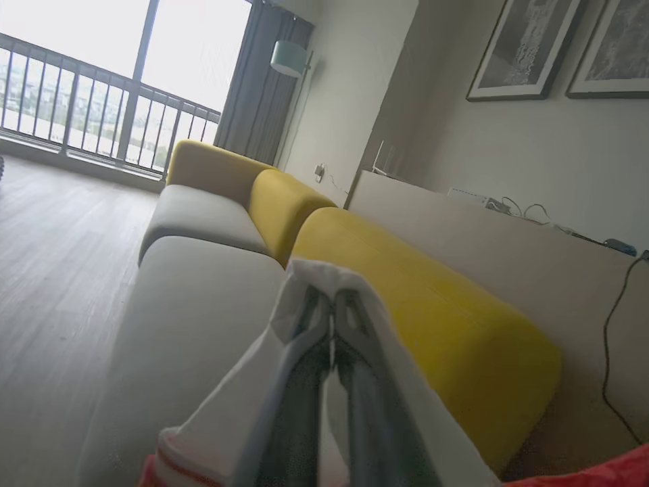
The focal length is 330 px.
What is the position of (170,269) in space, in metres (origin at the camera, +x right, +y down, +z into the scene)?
(-0.499, 0.084, 1.069)

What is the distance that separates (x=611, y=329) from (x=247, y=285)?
0.999m

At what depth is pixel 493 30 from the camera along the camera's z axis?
4.950 ft

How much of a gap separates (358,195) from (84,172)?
8.567 ft

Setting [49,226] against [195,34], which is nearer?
[49,226]

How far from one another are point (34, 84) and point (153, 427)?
343.6 centimetres

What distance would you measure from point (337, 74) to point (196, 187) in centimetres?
137.3

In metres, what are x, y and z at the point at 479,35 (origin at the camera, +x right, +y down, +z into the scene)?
(0.779, -1.046, 1.599)

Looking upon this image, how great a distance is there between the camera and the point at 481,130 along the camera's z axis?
4.766 ft

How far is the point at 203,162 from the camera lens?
7.987 feet

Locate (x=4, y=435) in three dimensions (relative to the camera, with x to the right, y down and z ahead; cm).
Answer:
(-77.2, 46.6, 76.2)

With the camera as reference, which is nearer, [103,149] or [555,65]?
[555,65]

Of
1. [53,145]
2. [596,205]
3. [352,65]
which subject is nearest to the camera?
[596,205]

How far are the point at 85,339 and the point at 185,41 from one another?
9.475 feet

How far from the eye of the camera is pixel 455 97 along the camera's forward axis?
64.85 inches

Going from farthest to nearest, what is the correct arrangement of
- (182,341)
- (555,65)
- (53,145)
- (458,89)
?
(53,145), (458,89), (555,65), (182,341)

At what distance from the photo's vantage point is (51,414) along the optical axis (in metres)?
0.861

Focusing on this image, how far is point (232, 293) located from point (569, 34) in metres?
1.511

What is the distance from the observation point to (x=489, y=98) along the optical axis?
1435mm

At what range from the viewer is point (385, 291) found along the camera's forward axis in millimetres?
937

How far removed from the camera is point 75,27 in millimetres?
2606

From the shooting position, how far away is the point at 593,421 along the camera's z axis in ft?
2.253

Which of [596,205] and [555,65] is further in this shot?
[555,65]
